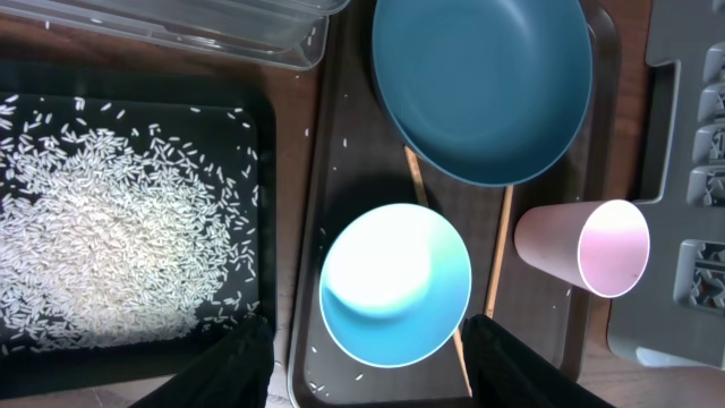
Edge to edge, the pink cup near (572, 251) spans 65mm.
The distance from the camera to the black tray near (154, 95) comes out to 251mm.
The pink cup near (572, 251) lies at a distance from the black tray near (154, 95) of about 321mm.
